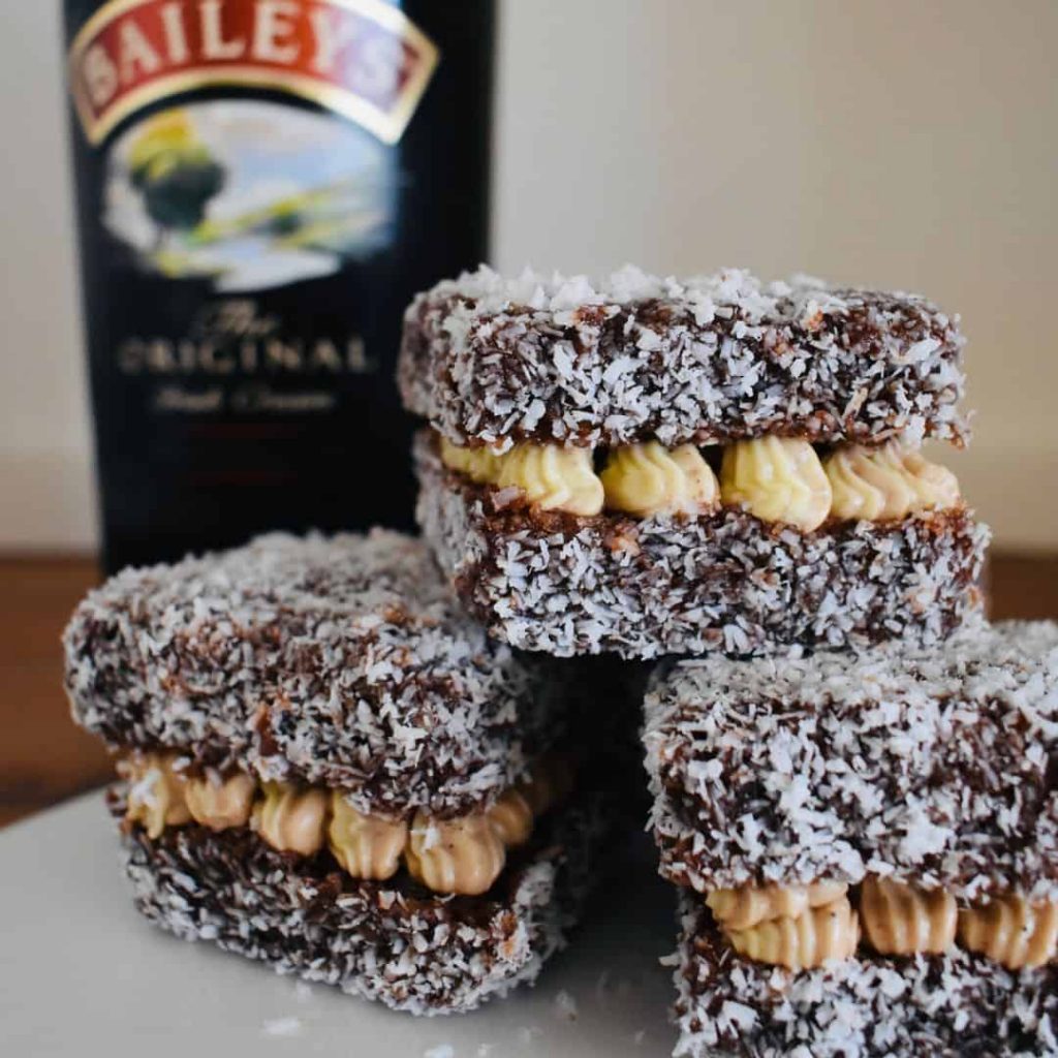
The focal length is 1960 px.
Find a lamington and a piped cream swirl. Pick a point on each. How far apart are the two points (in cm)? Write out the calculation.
Lamington: pixel (690, 463), depth ≈ 22.5 cm
Piped cream swirl: pixel (887, 483), depth ≈ 22.8 cm
Difference across the image ≈ 2.3 cm
Depth difference = 22.8 − 22.5 = 0.3 cm
Straight-line distance = √(difference across the image² + depth difference²) = √(2.3² + 0.3²) = 2.3 cm
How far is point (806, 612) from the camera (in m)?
0.226
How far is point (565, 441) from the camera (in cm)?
22.3
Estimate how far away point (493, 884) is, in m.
0.234
